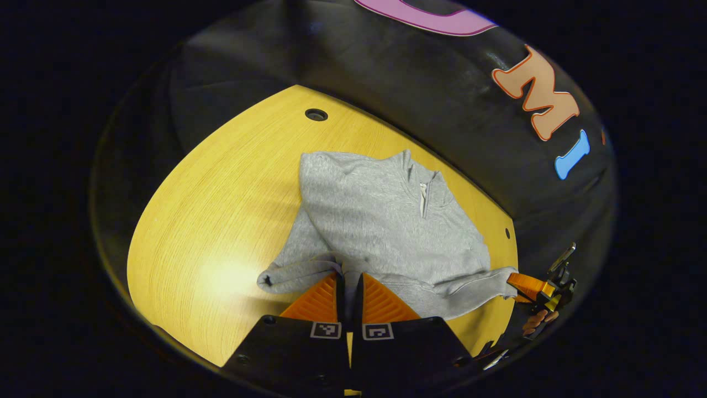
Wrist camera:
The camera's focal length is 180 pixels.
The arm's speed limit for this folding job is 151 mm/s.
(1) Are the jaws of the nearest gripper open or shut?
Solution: The nearest gripper's jaws look slightly open, with a narrow gap between them.
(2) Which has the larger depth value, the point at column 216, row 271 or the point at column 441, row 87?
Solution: point at column 441, row 87
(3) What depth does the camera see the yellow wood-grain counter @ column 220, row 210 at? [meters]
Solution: 0.190
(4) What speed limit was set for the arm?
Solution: The arm's speed limit is 151 mm/s.
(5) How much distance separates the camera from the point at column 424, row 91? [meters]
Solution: 0.292
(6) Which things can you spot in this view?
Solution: There is a grey zip-neck sweatshirt, a wood-grain table, a black backdrop with colourful letters, and orange-fingered grippers.
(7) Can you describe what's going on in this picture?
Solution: A wide-angle camera looks down at a grey garment spread on a wooden surface, with one gripper in front and another at the right by a sleeve.
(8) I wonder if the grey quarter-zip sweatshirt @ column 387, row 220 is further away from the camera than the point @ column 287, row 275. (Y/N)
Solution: Y
